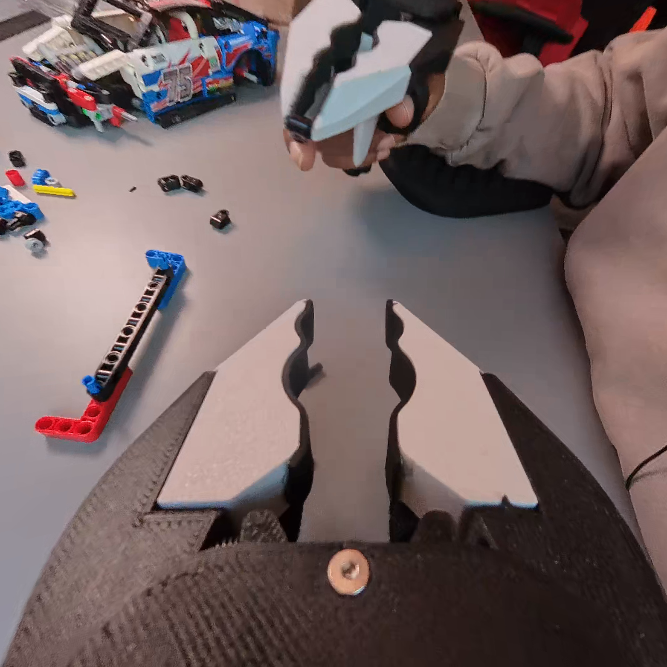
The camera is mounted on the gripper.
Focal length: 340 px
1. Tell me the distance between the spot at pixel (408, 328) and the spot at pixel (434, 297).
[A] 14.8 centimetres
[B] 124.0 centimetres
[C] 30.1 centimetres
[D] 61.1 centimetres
[A]
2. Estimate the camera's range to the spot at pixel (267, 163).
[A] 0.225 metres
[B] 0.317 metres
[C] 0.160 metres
[B]
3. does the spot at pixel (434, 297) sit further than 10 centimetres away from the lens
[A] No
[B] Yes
[B]
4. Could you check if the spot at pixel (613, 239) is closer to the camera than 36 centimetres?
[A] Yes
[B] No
[A]
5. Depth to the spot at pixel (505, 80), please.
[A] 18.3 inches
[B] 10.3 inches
[B]
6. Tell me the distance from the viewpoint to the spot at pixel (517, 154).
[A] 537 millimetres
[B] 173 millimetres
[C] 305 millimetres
[C]
